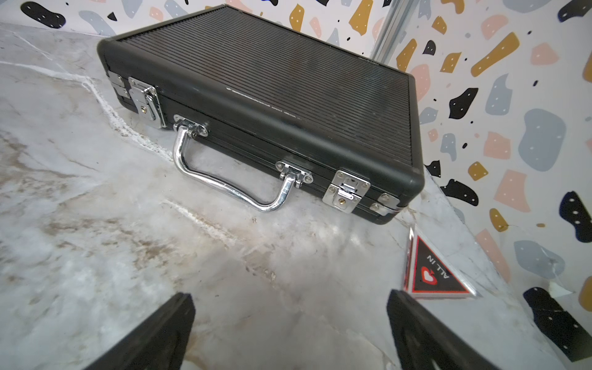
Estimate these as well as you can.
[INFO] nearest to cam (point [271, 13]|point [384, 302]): point [384, 302]
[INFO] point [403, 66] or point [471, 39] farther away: point [403, 66]
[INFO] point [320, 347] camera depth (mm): 133
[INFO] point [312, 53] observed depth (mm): 247
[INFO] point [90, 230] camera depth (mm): 147
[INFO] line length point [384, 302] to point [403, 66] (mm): 382
